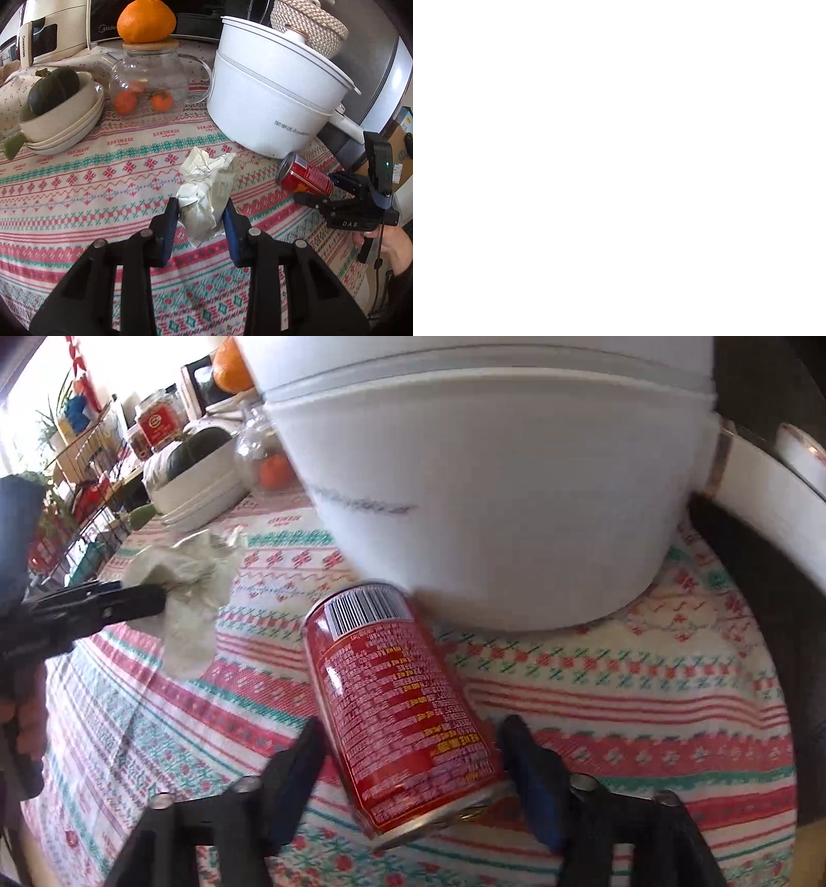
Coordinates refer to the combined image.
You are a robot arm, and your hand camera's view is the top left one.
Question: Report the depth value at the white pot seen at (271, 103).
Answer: Depth: 6.7 in.

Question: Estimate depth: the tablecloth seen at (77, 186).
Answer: 6.2 in, roughly.

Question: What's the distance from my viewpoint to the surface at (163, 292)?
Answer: About 4.4 in.

